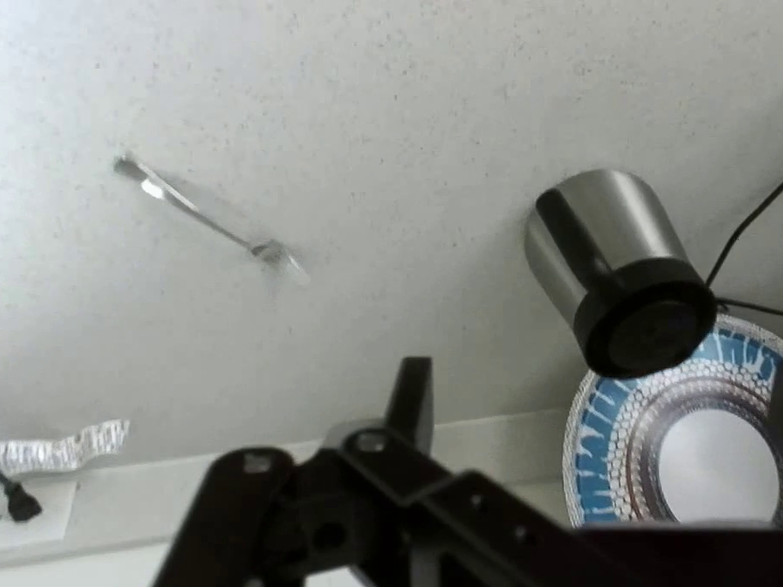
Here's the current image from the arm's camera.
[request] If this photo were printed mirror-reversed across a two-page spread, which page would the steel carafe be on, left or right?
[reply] Left.
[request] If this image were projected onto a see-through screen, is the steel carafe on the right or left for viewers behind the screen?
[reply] Left.
